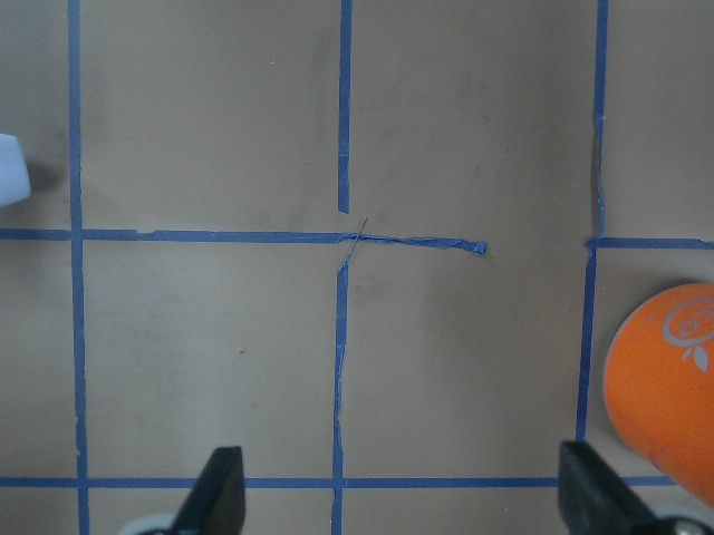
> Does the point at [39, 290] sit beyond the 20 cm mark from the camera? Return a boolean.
True
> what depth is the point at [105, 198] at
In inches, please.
Its depth is about 18.6 in.
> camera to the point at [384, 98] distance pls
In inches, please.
That's 18.6 in.
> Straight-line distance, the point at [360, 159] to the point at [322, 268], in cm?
They're about 10.6 cm apart.
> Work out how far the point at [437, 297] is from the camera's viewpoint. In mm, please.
Roughly 493 mm from the viewpoint.
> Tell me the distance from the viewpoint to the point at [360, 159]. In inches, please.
The camera is 18.8 in from the point at [360, 159].
